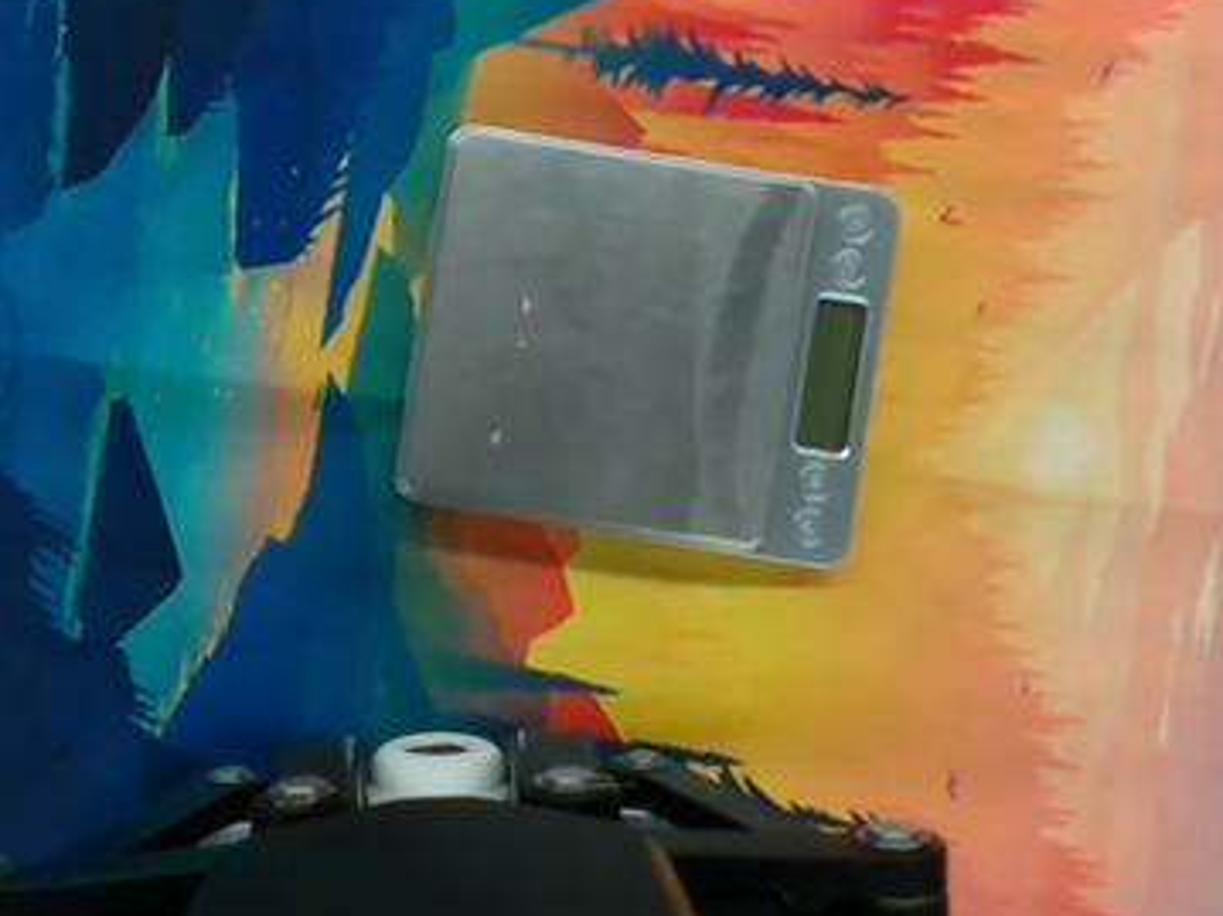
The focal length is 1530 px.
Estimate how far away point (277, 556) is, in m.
0.40
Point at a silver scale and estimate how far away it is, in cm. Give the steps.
Pixel: (655, 284)
Edges: (424, 311), (871, 382)
Size in pixels = √((871 − 424)² + (382 − 311)²) = 453 px
Actual size ≈ 11.4 cm
Distance from the camera = focal length × actual size ÷ size in pixels = 1530 × 11.4 ÷ 453 = 38.5 cm
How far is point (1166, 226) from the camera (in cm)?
40.0
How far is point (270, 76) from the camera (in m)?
0.40
